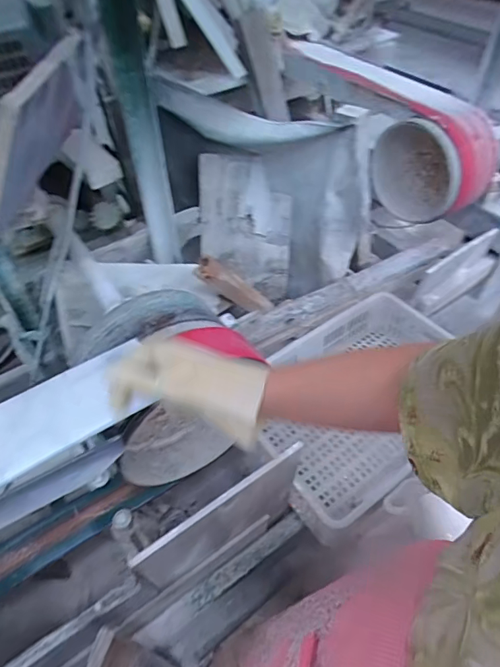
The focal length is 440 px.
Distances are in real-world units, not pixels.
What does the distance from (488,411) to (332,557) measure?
1070 millimetres

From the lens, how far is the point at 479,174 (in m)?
1.15

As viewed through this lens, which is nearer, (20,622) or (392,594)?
(392,594)

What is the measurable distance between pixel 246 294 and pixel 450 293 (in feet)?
2.30

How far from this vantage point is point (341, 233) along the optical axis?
4.292 feet

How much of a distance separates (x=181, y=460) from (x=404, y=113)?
1052 millimetres

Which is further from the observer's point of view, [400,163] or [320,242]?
[320,242]

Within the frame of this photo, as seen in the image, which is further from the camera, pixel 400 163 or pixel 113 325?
pixel 400 163

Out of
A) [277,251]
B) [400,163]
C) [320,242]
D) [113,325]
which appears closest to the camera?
[113,325]

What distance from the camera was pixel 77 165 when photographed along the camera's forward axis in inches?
34.17

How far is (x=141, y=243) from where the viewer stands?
3.539ft

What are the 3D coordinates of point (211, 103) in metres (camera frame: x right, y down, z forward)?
(-0.107, -0.638, 1.221)

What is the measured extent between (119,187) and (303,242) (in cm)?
61.3

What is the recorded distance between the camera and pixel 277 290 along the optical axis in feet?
4.98

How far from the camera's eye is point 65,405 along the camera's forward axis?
0.52 m

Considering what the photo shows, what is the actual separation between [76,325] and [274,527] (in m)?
0.62

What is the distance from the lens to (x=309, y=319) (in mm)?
1254

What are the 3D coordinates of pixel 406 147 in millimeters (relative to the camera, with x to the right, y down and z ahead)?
(406, -484, 1146)

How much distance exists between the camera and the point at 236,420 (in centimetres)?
40.4

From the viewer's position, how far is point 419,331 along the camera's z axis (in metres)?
1.31

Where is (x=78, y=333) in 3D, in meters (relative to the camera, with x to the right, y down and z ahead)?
(-0.353, -0.001, 0.908)

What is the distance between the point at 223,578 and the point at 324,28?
153.4cm

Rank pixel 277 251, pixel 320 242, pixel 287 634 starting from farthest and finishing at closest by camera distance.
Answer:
pixel 277 251, pixel 320 242, pixel 287 634
